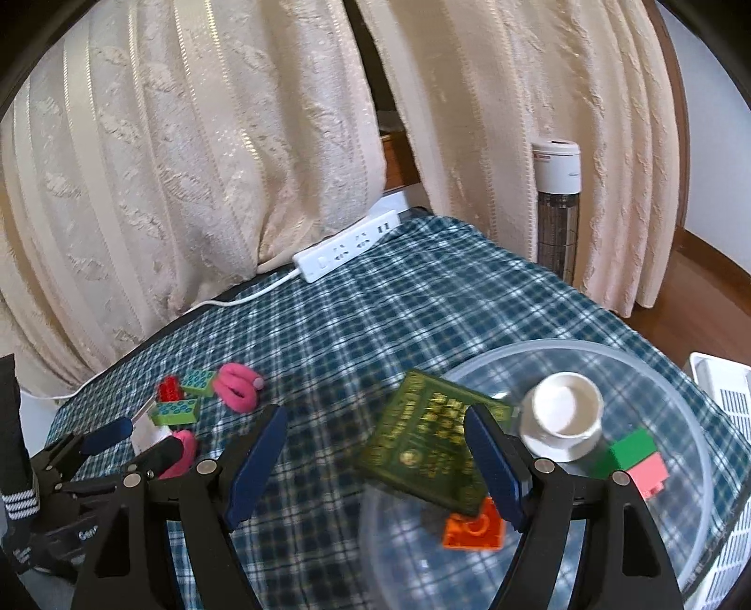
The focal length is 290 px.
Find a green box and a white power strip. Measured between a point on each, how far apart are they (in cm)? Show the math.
Green box: pixel (423, 446), depth ≈ 12.8 cm
White power strip: pixel (348, 251), depth ≈ 43.4 cm
Difference across the image ≈ 18.9 cm
Depth difference = 43.4 − 12.8 = 30.6 cm
Straight-line distance = √(difference across the image² + depth difference²) = √(18.9² + 30.6²) = 36.0 cm
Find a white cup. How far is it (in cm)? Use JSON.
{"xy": [563, 413], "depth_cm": 15.6}
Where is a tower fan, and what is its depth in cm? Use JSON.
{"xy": [559, 197], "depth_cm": 42.7}
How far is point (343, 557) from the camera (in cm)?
14.1
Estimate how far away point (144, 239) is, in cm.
37.4
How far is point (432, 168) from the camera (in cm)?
46.5
